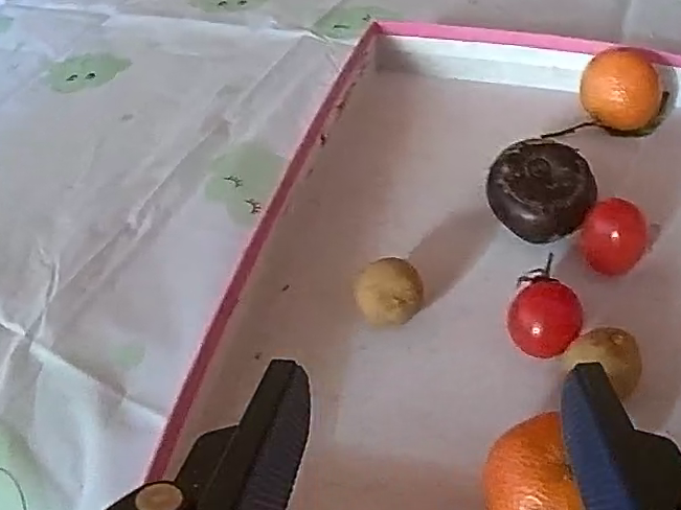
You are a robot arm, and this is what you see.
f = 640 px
Input: Is the list [the orange located at (532, 499), the round tan fruit located at (387, 286)] already sorted by image x from largest to smallest, with x growing rightward?
Output: yes
Input: If the camera focused exactly on the orange located at (532, 499), would the dark fruit located at (539, 187) be blurred because it lies behind the focus or in front of the focus?
Output: behind the focus
Input: To close the gap between the round tan fruit located at (387, 286) and the dark fruit located at (539, 187) by moving only the dark fruit located at (539, 187), which way should the arm slide it in the image, right or left?
Output: left
Input: With the camera turning rightward, would whatever is at the centre of the current view leave the shot later or earlier than the orange located at (532, 499)?
Output: earlier
Input: If an editor dragged the two together until they overlapped, respecting occlusion by depth, which of the orange located at (532, 499) or the dark fruit located at (539, 187) would stay fully visible?
Output: the orange
Input: Which direction, left or right, would a camera pan that heads toward the dark fruit located at (539, 187)?
Output: right
